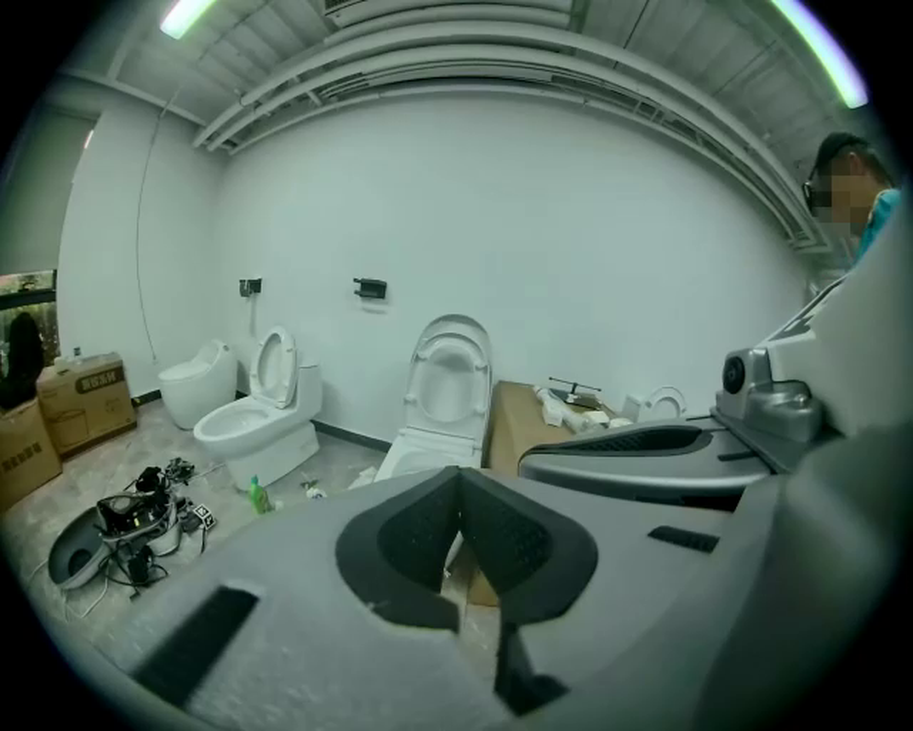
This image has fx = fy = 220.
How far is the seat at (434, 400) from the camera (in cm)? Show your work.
Real span ≈ 37.5 cm
Edges: (405, 392), (488, 417)
Span in the image = sqrt((488 - 405)^2 + (417 - 392)^2) = 87 px
Depth = focal length * real span / span in the image = 220 * 37.5 / 87 = 94.8 cm
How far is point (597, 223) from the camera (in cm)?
94.4
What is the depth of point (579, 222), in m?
0.96
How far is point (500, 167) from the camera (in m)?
0.95
